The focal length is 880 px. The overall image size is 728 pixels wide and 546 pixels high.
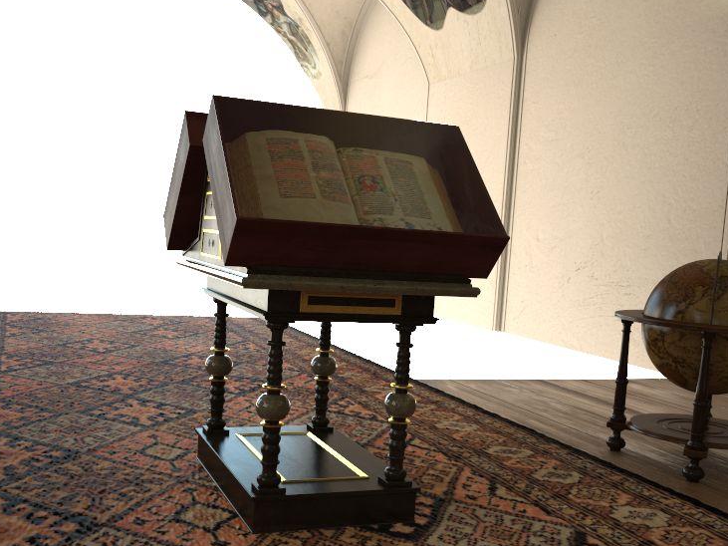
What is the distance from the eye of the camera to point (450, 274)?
4.07 meters

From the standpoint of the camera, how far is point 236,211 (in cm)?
356

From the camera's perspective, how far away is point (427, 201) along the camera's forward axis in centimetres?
398

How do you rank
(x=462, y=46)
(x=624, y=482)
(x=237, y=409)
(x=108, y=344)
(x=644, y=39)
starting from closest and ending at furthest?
1. (x=624, y=482)
2. (x=237, y=409)
3. (x=108, y=344)
4. (x=644, y=39)
5. (x=462, y=46)

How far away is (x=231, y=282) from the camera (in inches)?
153

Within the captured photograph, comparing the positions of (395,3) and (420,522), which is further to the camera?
(395,3)

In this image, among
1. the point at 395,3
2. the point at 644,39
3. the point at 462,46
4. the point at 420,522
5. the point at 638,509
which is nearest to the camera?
the point at 420,522

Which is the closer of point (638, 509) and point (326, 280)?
point (326, 280)

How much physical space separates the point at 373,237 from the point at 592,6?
9.38 meters

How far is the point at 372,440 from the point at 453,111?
34.4ft

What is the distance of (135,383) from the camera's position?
7.42 meters

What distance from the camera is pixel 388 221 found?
3804 mm

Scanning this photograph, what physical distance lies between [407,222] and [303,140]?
2.03 feet

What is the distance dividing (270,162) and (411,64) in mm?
14153

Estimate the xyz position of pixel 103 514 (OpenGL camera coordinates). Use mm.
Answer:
(-1209, -1120, -4082)

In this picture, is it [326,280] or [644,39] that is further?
[644,39]

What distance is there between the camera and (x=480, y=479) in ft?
16.6

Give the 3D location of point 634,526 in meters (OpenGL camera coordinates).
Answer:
(1.36, -1.27, -4.33)

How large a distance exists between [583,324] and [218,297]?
7.95 meters

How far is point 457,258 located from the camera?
399 centimetres

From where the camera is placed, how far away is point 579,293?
11871mm

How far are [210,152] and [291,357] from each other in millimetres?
5559

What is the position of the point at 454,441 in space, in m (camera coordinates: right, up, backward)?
(0.62, -1.16, -5.97)
